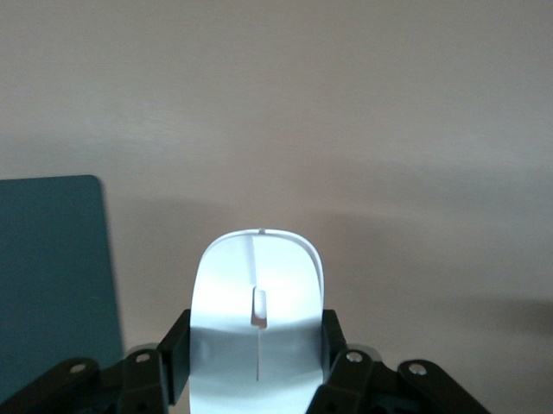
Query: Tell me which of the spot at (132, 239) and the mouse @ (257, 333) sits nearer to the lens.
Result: It looks like the mouse @ (257, 333) is nearer.
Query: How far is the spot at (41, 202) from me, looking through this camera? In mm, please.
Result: 276 millimeters, roughly.
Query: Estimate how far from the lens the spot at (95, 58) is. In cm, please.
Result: About 25.9 centimeters from the camera.
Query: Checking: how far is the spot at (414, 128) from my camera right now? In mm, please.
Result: Estimated at 257 millimeters.
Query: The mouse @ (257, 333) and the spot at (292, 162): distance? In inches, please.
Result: About 6.1 inches apart.
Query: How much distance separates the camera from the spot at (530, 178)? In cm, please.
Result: It's about 25.9 centimeters away.
